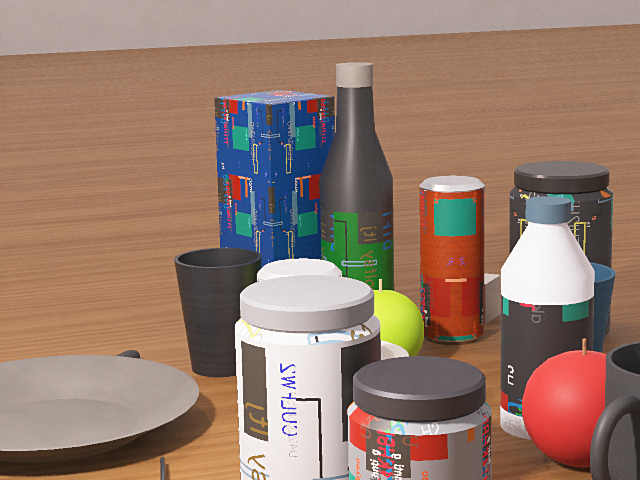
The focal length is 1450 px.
the bottle at pixel (542,302) depth from viewpoint: 954mm.
closer one (the jar at pixel (301,373), the cup at pixel (214,304)): The jar.
point (566,251) depth (from camera): 958mm.
direct distance point (566,251)–the jar at pixel (301,373): 247mm.
estimated depth of point (489,153): 2146mm.
farther of point (320,339) and point (316,223): Point (316,223).
shallower of point (440,451) and point (23,329): Point (440,451).
